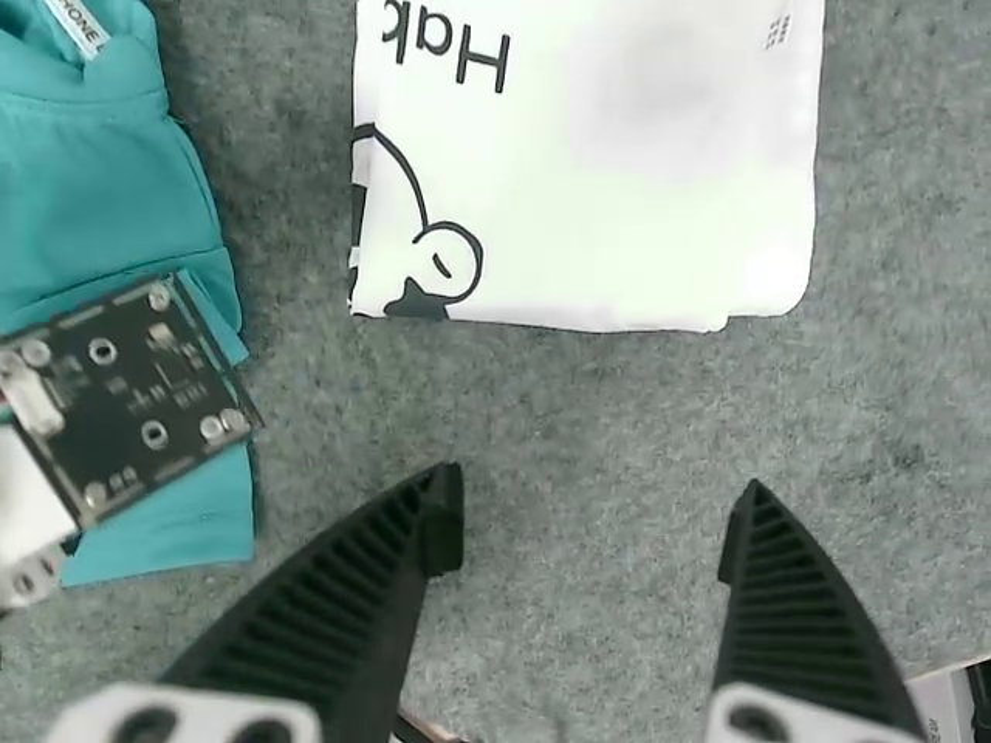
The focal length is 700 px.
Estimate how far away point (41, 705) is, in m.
0.268
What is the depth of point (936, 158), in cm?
26.8
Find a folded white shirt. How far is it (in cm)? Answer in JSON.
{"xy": [620, 157], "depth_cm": 23.8}
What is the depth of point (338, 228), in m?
0.249
